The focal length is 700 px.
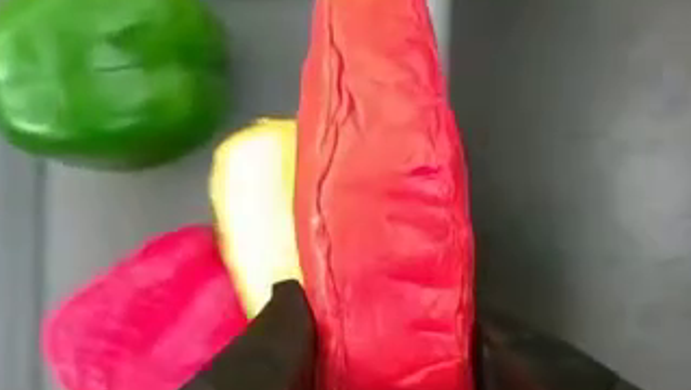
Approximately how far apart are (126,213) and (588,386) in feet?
0.844

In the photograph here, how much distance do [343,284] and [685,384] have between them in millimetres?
226

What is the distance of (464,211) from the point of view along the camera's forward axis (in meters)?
0.091

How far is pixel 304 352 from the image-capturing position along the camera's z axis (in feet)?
0.269

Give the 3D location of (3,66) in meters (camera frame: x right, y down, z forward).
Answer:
(-0.116, -0.043, 0.232)

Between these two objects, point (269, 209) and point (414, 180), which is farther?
point (269, 209)

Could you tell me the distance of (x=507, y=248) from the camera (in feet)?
0.905

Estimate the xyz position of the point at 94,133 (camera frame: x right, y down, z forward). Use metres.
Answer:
(-0.086, -0.021, 0.237)

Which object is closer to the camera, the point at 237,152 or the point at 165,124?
the point at 237,152

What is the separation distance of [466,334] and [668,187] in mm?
206

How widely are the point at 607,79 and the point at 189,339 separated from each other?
182 mm

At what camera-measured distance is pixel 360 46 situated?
0.095 meters

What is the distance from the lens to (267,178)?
0.215 m

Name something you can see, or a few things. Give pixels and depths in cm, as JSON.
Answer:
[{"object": "green pepper", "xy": [105, 63], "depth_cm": 22.9}, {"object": "long red chili pepper", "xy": [382, 211], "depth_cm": 8.9}, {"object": "yellow squash", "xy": [254, 200], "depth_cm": 21.7}]

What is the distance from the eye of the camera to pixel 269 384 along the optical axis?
7.2 cm

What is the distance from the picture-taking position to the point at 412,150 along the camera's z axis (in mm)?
91

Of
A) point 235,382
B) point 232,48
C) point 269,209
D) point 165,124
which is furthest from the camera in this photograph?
point 232,48

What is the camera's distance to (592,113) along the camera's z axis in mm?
270
